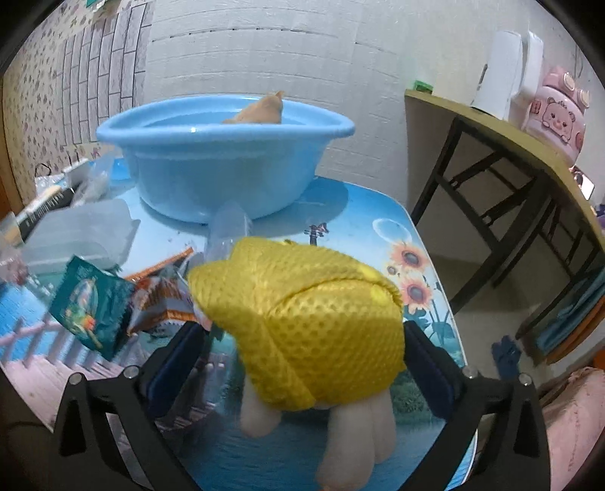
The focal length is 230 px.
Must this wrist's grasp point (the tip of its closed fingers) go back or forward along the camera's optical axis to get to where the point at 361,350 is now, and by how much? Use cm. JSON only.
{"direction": "back", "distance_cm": 5.6}

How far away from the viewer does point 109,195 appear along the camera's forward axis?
0.667ft

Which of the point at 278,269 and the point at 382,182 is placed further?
the point at 382,182

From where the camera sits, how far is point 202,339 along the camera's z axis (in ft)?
0.340

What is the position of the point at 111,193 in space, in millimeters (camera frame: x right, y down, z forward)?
(-232, -75, 207)

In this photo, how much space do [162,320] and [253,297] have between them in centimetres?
6.9

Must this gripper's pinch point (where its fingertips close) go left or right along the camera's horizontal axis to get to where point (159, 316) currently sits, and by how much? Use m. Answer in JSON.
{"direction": "left", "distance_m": 0.076}

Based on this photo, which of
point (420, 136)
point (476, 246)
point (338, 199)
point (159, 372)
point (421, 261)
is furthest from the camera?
point (476, 246)

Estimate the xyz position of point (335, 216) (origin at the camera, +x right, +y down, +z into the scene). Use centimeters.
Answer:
(3.7, -4.0, 23.7)

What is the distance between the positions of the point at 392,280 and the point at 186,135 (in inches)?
7.03

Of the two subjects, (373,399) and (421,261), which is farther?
(421,261)

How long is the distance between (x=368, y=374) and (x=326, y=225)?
16.4 cm

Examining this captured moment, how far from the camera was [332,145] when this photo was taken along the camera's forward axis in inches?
27.75

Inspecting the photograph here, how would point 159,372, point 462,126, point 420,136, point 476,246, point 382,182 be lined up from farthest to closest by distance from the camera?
point 476,246
point 382,182
point 420,136
point 462,126
point 159,372

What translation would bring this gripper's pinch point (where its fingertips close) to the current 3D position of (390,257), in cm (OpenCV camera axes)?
(8.3, -3.5, 7.4)

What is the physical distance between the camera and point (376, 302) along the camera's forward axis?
0.258 ft

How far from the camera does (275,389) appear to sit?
68mm

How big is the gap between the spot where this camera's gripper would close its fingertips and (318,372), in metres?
0.059

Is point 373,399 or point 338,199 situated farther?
point 338,199

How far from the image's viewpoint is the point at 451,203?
820 millimetres

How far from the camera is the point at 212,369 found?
4.15 inches

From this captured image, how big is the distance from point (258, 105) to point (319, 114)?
13.8 centimetres

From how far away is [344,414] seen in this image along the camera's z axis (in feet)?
0.234

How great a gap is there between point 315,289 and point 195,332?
63 millimetres

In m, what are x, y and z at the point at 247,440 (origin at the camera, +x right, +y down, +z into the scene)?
(-0.025, 0.087, 0.081)

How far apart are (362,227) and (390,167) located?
640 mm

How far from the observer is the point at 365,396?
7.5 cm
